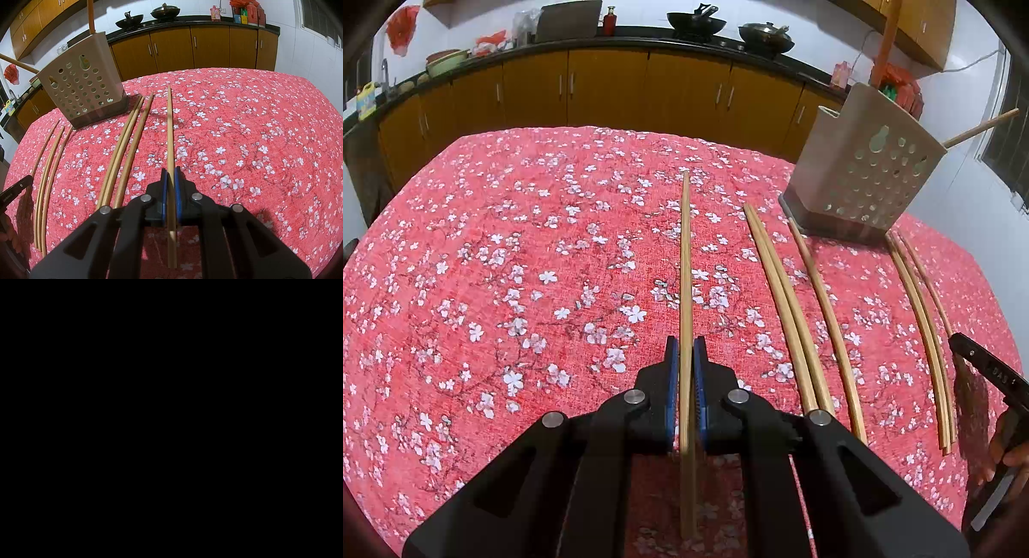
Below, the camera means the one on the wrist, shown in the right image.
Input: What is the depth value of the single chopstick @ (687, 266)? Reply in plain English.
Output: The single chopstick @ (687, 266) has a depth from the camera of 0.163 metres.
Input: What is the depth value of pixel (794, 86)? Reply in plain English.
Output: Pixel (794, 86) has a depth from the camera of 0.955 metres.
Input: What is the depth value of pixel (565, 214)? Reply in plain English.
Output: Pixel (565, 214) has a depth from the camera of 0.177 metres.
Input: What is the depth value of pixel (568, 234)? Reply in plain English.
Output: Pixel (568, 234) has a depth from the camera of 0.166 metres.
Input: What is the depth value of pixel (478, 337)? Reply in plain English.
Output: Pixel (478, 337) has a depth from the camera of 0.107 metres.
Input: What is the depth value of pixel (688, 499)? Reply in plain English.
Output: Pixel (688, 499) has a depth from the camera of 0.080 metres.
